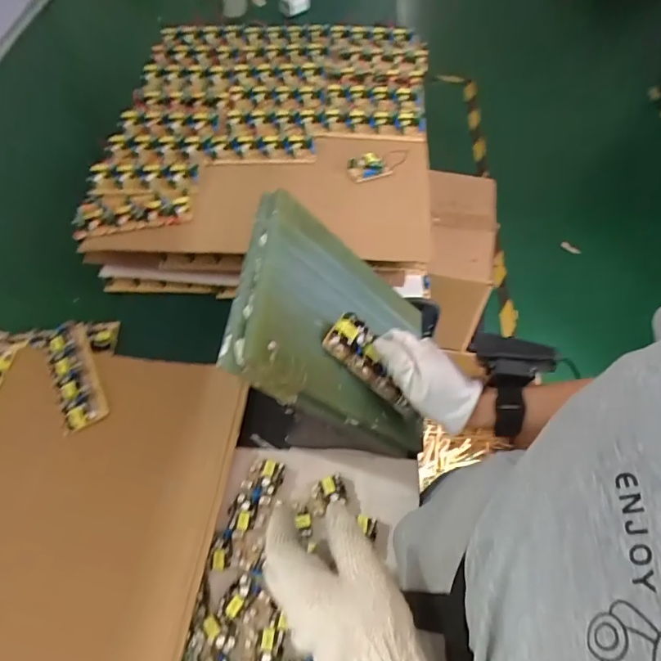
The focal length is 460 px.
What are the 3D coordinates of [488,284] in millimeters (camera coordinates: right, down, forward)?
(327, -96, 949)

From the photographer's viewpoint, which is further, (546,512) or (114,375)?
(114,375)

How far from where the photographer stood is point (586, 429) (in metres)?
0.23

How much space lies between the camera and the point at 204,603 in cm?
42.2

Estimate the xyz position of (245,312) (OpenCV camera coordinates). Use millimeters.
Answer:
(-66, -14, 361)

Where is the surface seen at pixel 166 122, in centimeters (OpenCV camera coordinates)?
(-23.2, -29.4, 64.9)

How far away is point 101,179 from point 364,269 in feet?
1.21

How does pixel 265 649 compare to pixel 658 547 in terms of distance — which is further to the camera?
pixel 265 649

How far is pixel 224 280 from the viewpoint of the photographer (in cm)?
59.6

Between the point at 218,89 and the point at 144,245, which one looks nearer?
the point at 144,245

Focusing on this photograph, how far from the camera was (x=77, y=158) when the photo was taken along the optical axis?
1.985 feet

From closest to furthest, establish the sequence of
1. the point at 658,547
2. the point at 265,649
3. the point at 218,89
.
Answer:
the point at 658,547 → the point at 265,649 → the point at 218,89

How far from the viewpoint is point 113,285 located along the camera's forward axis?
1.971ft

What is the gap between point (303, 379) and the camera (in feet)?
1.21

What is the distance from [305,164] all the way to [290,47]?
0.27m

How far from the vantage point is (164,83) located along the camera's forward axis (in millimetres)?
682

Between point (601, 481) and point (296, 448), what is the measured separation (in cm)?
33.6

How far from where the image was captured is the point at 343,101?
683mm

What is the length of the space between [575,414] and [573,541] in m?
0.06

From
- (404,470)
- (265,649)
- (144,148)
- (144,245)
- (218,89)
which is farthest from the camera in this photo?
(218,89)

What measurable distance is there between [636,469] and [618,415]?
0.090ft

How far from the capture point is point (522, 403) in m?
0.41

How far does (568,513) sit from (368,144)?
1.768 feet
